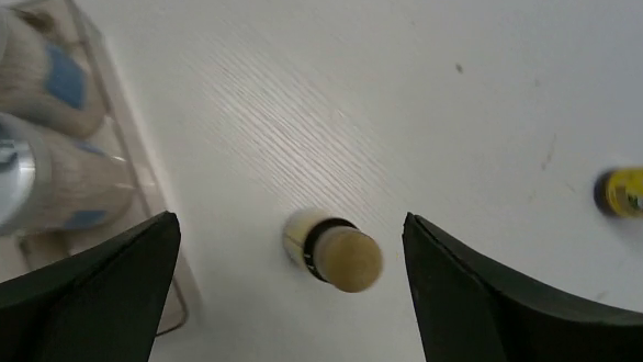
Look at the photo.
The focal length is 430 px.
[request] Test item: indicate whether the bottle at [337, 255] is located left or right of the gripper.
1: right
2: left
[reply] 1
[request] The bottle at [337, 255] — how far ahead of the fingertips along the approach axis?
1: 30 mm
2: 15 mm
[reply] 2
